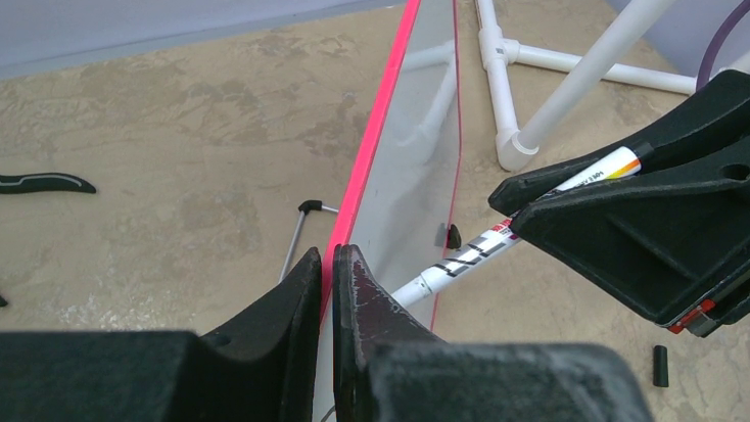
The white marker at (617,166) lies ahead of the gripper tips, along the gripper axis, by 0.031 m.
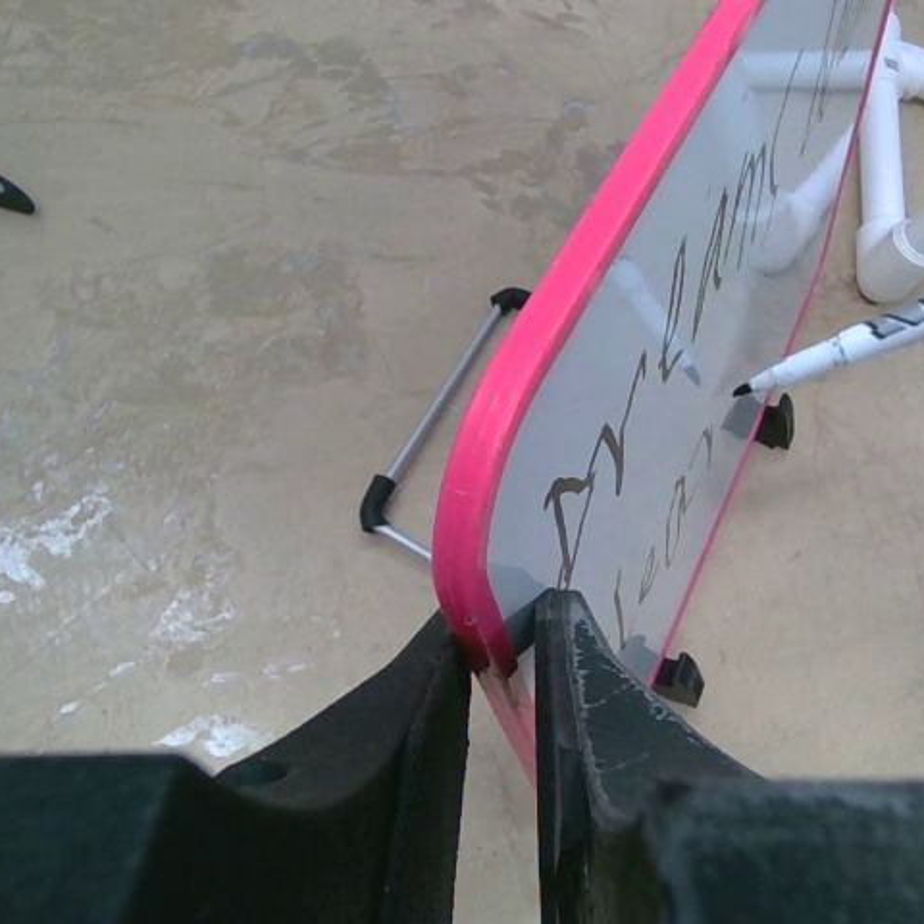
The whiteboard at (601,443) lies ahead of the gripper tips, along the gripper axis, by 0.021 m.
